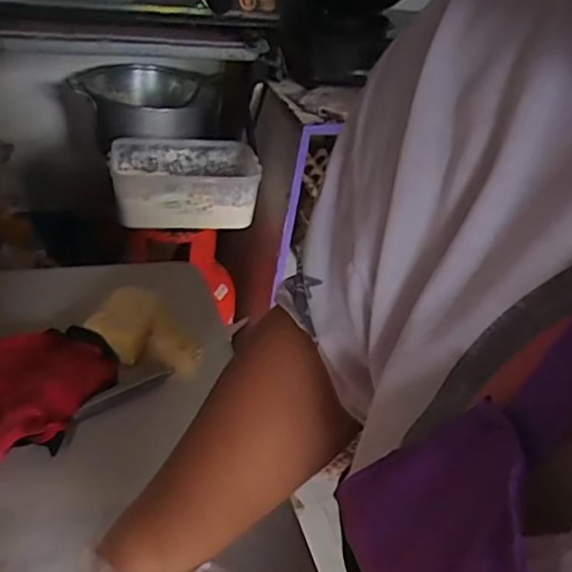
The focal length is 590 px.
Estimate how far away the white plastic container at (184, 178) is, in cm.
125.0
